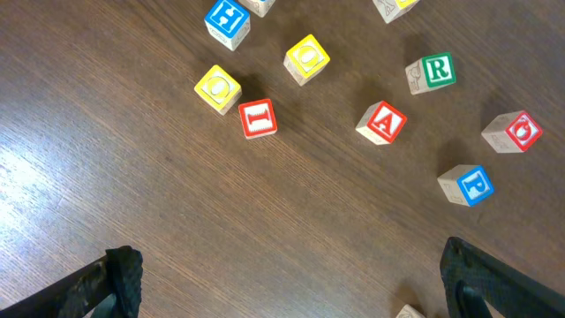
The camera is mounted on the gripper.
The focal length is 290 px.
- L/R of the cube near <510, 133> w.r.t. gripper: right
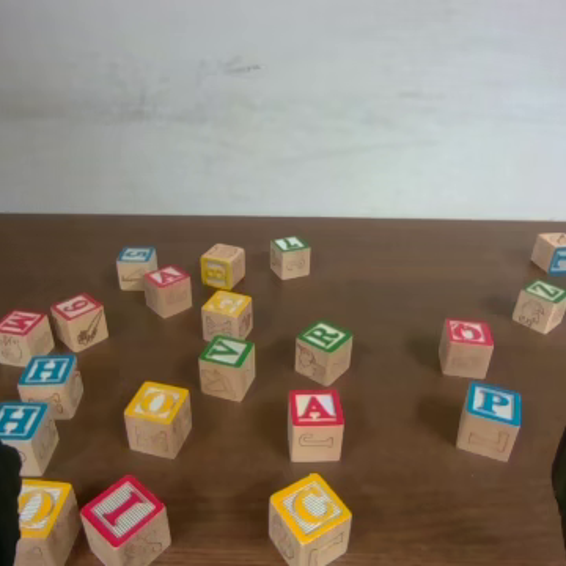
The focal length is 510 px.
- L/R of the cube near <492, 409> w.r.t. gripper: right
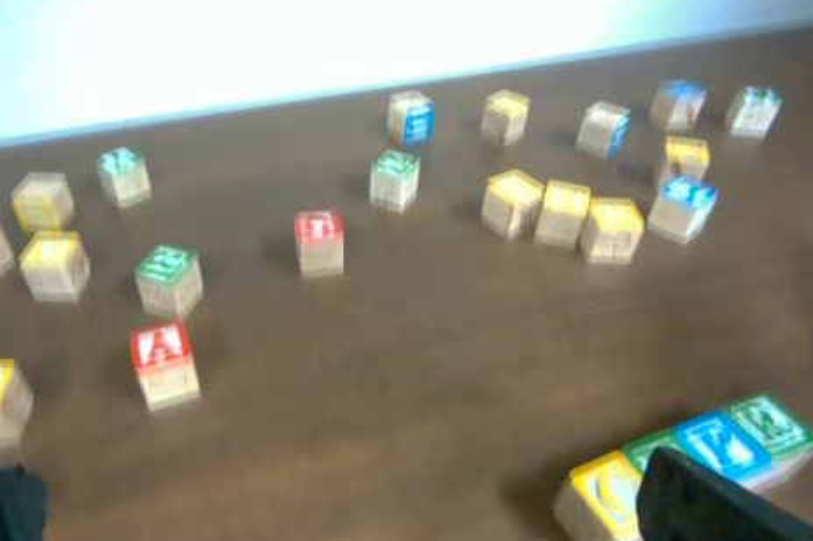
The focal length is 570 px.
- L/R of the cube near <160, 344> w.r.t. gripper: left
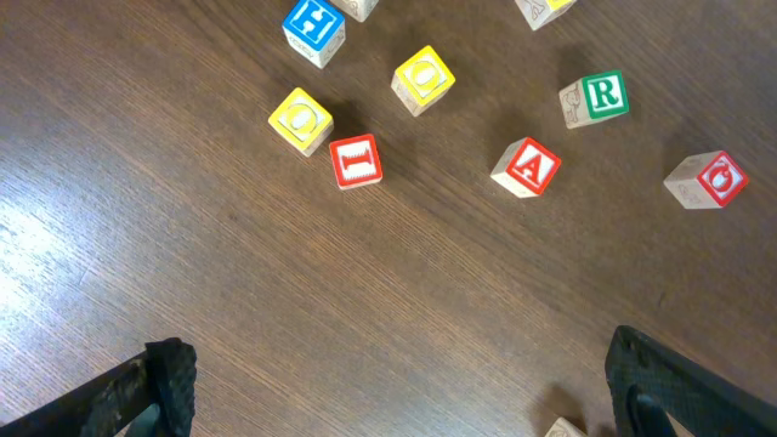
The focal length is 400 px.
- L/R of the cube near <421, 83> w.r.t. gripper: right
